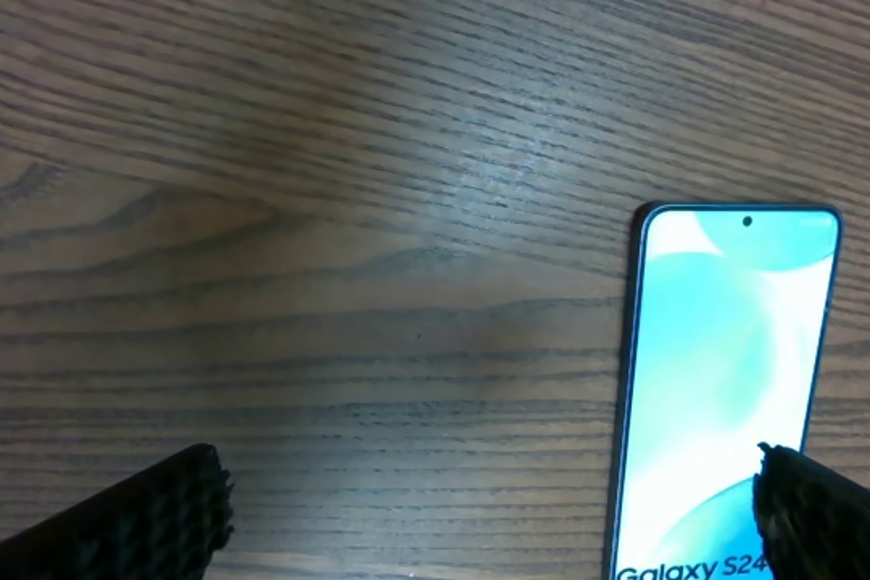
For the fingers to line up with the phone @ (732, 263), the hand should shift 3.4 in to the right.
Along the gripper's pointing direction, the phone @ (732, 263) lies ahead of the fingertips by 3.6 in.
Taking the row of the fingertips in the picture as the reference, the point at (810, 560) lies below it.
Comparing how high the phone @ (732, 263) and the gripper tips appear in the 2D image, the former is higher.
